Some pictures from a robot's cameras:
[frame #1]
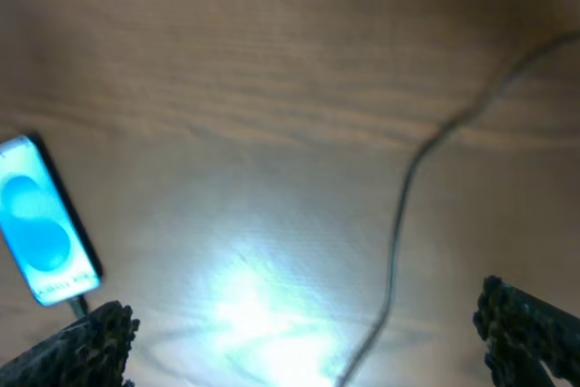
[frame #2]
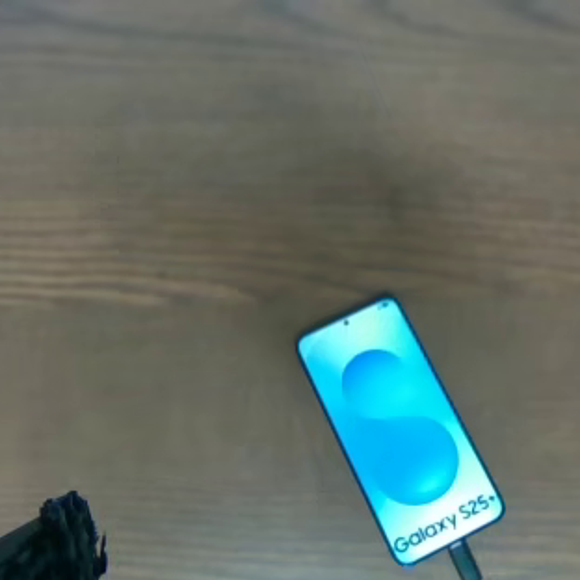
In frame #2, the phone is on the right.
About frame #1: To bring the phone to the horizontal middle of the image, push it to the right.
